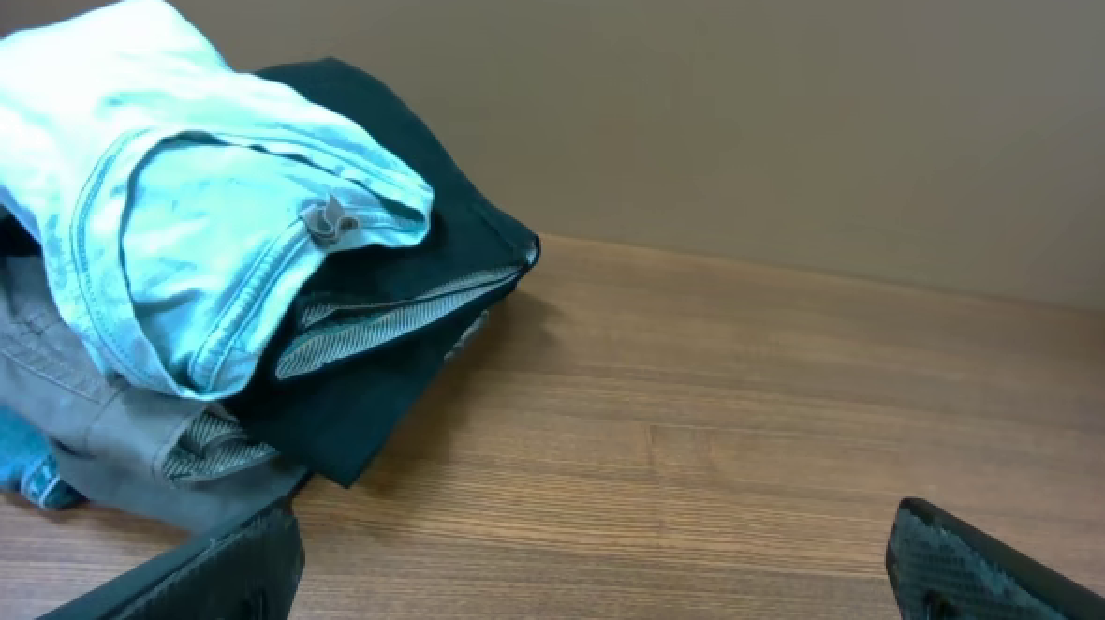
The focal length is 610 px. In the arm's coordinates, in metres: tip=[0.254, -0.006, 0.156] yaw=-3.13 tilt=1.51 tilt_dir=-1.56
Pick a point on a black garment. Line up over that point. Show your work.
Black garment: pixel (323, 414)
Where the gripper would land: below the picture
Offset right in the picture ~ -0.105 m
Offset up in the picture ~ 0.145 m
Picture right, in the arm's axes = (cos(yaw), sin(yaw)) = (cos(-3.13), sin(-3.13)) = (-1.000, -0.012)
Picture up, in the arm's axes = (-sin(yaw), cos(yaw)) = (0.012, -1.000)
Move = offset right * picture right + offset up * picture up = -0.105 * (-1.000, -0.012) + 0.145 * (0.012, -1.000) = (0.107, -0.144) m
New position = tip + move = (0.254, -0.006) + (0.107, -0.144) = (0.361, -0.150) m
Length of the move = sqrt(0.107**2 + (-0.144)**2) = 0.179 m
Lined up already (within 0.02 m)? 0.179 >= 0.02, so no
